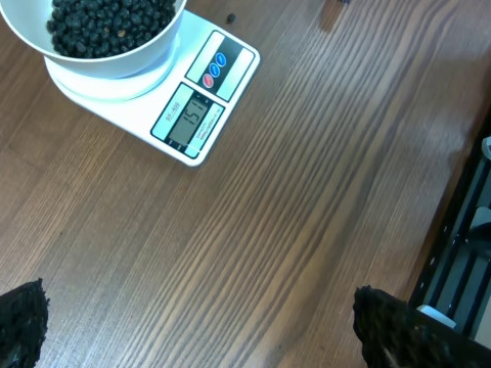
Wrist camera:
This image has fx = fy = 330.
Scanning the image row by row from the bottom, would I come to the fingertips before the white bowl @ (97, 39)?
Yes.
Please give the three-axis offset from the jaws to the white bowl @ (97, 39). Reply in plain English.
It needs 10.6 cm left, 5.8 cm up and 27.2 cm forward.
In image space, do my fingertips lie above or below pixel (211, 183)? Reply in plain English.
The fingertips appear below pixel (211, 183) in the shot.
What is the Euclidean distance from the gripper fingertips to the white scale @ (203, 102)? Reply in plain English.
Distance is 28.5 cm.
